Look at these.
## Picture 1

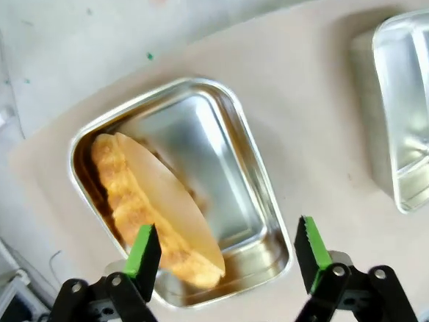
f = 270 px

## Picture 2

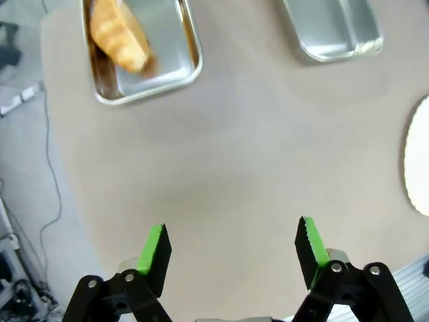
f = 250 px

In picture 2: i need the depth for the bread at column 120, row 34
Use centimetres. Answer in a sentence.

The estimated depth of the bread at column 120, row 34 from the camera is 22.5 centimeters.

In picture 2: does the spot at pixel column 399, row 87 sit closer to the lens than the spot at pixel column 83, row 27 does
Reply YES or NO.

NO

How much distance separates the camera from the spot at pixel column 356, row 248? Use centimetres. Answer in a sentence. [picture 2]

The image puts the spot at pixel column 356, row 248 at a depth of 34.0 centimeters.

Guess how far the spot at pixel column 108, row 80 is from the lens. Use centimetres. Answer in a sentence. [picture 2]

Relative to the camera, the spot at pixel column 108, row 80 sits at a depth of 28.2 centimeters.

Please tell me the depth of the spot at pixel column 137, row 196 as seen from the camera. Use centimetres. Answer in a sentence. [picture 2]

The spot at pixel column 137, row 196 appears at a camera distance of 32.2 centimeters.

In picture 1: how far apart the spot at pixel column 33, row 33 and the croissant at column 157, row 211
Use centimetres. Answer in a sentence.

Measured in 3D, the distance from the spot at pixel column 33, row 33 to the croissant at column 157, row 211 is 122.3 centimeters.

